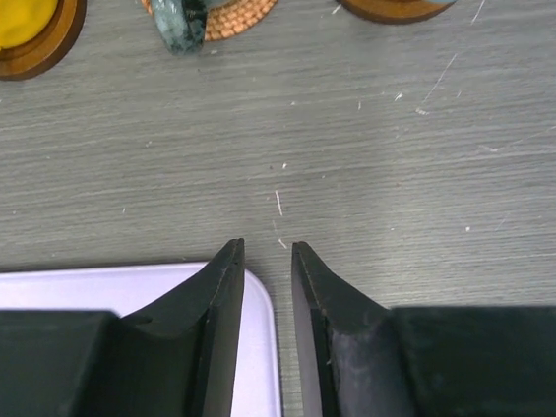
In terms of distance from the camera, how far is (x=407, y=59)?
251 mm

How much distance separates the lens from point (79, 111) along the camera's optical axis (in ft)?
0.864

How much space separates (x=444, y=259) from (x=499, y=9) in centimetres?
16.5

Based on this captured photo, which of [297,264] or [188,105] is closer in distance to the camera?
[297,264]

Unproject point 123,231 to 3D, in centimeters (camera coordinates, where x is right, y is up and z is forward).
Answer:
(-10.5, -1.6, 26.1)

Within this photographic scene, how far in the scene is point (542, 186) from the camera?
24.6cm

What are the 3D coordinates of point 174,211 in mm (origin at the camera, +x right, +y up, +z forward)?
(-70, -2, 259)

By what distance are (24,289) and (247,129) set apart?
0.623 ft

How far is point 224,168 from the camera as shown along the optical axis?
0.257 metres

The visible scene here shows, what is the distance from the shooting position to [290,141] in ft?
0.837

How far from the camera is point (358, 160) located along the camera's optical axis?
0.252 m

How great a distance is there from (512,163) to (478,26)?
0.092 metres

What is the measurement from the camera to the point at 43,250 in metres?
0.264

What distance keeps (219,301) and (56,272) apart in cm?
21.6

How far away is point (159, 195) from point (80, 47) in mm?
118

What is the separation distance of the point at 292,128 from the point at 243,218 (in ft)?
0.223

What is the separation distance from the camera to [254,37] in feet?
0.842

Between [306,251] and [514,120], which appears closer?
[306,251]

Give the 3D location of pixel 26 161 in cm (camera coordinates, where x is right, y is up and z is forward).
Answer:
(-17.7, 3.3, 26.5)

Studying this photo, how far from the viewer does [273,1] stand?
9.92 inches
